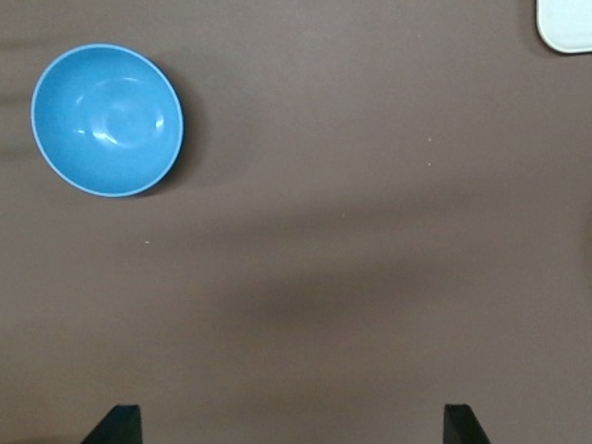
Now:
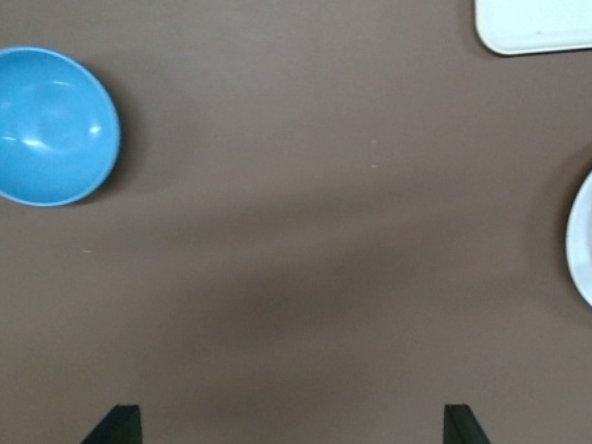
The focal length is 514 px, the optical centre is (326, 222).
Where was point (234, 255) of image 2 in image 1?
[288, 249]
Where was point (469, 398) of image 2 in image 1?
[520, 402]
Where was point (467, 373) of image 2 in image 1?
[518, 376]
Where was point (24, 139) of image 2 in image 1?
[94, 132]
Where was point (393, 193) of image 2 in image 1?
[447, 191]
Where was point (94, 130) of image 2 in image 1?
[159, 124]
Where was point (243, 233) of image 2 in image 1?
[298, 227]
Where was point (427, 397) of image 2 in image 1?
[477, 399]
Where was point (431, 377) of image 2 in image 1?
[481, 379]
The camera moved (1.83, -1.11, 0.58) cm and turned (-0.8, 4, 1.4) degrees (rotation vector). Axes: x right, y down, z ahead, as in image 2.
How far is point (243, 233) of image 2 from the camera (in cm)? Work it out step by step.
Same point in image 1: (298, 227)
Lens distortion: small
Corrected for the turn = (298, 227) rotated by (0.8, -4, -1.4) degrees = (262, 221)
Shift in x = 262 - 243 = 19 px
Pixels from centre = 262 - 326 = -64 px
Depth = (focal length · move right - pixels from centre · move ahead) / shift = (514 · 1.83 - (-64) · 0.58) / 19 = (940.62 - (-37.12)) / 19 = 977.74 / 19 = 51.5 cm
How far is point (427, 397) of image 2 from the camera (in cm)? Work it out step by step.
Same point in image 1: (477, 399)
Lens distortion: small
Corrected for the turn = (477, 399) rotated by (0.8, -4, -1.4) degrees = (442, 385)
Shift in x = 442 - 427 = 15 px
Pixels from centre = 442 - 326 = 116 px
Depth = (focal length · move right - pixels from centre · move ahead) / shift = (514 · 1.83 - 116 · 0.58) / 15 = (940.62 - 67.28) / 15 = 873.34 / 15 = 58.2 cm
